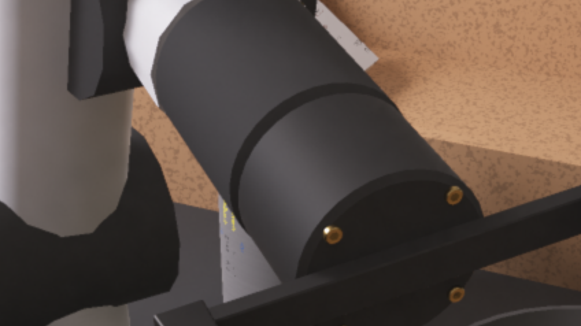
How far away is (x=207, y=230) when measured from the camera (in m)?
0.870

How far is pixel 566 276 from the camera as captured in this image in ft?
2.619

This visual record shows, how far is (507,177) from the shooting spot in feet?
2.596

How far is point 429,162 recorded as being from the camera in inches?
14.85

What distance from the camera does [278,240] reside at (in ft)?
1.253

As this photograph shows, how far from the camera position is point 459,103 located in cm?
103.1
